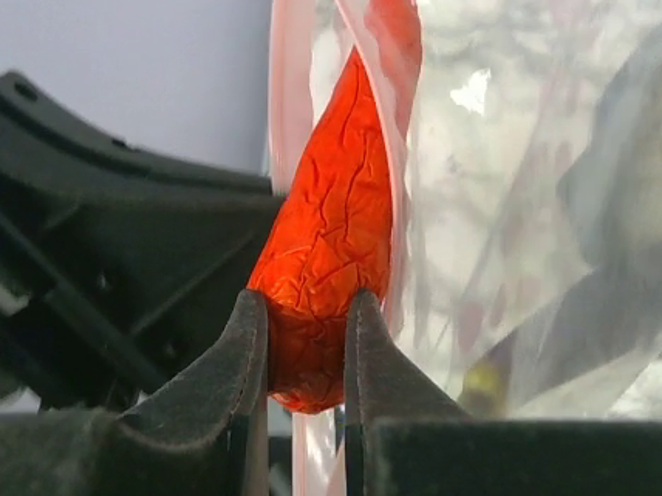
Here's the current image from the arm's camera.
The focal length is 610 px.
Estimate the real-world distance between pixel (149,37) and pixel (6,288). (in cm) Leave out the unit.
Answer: 51.6
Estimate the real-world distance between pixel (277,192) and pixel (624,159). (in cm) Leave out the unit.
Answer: 30.7
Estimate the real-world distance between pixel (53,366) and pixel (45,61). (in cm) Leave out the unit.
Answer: 47.4
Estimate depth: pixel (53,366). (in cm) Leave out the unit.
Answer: 17.6
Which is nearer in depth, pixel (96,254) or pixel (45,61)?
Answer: pixel (96,254)
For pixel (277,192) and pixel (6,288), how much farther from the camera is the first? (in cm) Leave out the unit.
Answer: 2.7
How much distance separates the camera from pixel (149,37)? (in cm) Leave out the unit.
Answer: 61.8
